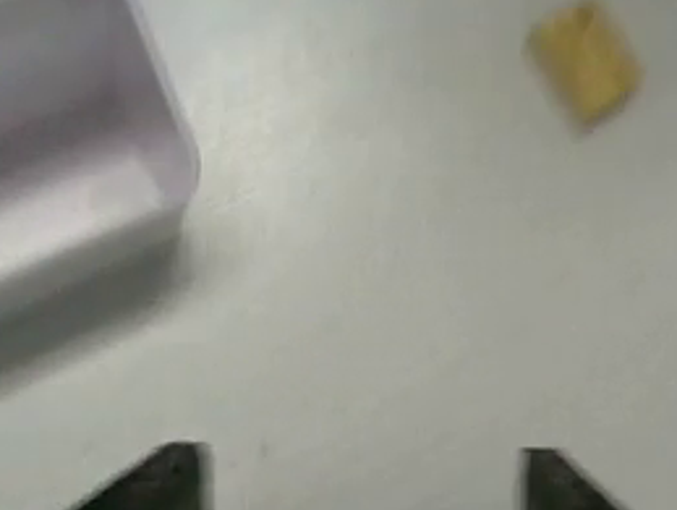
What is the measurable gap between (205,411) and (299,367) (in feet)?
0.10

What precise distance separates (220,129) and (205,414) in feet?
0.27

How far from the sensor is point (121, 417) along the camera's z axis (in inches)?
11.29

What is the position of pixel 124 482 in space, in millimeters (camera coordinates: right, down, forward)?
(-26, 28, 125)

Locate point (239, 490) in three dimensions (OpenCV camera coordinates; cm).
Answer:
(-2.8, 6.7, 28.9)

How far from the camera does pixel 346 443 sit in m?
0.30

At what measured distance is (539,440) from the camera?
30.4 cm

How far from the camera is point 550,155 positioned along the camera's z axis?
0.32 meters

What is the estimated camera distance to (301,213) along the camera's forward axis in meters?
0.30

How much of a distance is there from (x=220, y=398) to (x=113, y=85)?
0.09m

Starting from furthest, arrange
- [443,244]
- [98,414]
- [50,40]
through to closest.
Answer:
[443,244] > [98,414] > [50,40]

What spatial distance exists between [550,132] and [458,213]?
39mm

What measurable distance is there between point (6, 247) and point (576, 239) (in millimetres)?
166

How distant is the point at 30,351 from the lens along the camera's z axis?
0.28 m

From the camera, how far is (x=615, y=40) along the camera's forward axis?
1.033ft

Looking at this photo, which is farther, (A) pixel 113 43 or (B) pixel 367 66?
(B) pixel 367 66

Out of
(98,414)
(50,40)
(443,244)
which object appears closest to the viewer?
(50,40)

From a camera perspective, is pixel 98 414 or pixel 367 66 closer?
pixel 98 414

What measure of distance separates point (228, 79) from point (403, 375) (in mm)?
99

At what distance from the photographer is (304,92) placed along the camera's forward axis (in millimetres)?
307

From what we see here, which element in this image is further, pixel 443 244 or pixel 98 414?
pixel 443 244

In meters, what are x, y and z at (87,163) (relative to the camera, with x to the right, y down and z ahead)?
(-0.069, -0.025, 0.291)

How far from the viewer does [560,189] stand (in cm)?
31.6
